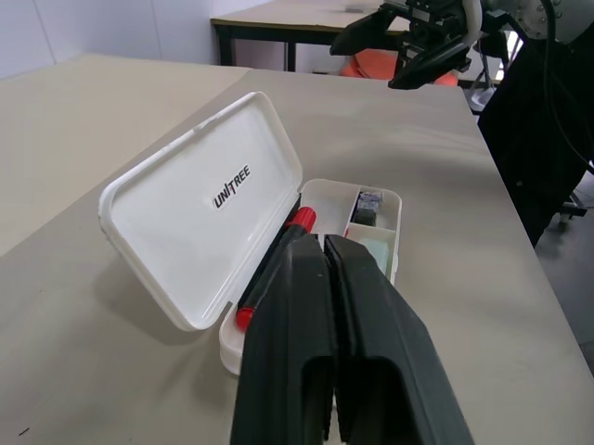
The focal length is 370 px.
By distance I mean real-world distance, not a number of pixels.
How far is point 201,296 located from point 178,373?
40 mm

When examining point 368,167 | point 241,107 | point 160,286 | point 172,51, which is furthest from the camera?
point 172,51

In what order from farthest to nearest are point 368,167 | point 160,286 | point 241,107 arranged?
1. point 368,167
2. point 241,107
3. point 160,286

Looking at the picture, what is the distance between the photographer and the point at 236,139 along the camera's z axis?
0.783ft

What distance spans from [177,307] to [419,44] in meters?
0.273

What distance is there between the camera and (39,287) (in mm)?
230

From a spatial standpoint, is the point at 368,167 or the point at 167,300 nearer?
the point at 167,300

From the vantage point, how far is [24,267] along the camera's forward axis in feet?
0.805

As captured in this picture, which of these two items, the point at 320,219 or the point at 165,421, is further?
the point at 320,219

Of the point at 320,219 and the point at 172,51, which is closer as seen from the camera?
the point at 320,219

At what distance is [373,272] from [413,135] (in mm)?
420

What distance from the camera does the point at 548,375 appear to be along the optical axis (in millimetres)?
185

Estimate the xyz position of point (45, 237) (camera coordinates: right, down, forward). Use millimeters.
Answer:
(-185, 9, 273)

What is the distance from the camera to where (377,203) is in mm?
285

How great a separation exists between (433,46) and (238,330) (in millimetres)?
257

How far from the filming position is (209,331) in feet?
0.678

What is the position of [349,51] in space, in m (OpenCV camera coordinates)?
(0.054, -0.172, 0.362)

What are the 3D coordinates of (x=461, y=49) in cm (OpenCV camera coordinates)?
(12.9, -13.6, 28.0)

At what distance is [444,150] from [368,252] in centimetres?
38.0

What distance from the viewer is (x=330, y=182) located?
0.304 meters

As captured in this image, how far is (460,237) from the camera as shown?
0.907 feet

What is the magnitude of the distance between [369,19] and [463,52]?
0.306ft

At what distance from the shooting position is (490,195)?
0.333m
